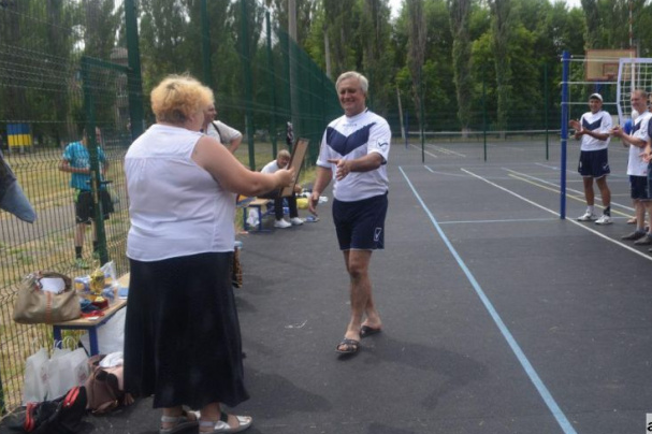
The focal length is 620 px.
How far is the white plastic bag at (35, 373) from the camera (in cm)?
342.6
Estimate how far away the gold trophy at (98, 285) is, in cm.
404.3
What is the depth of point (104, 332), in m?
3.99
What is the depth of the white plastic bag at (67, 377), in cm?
347.3
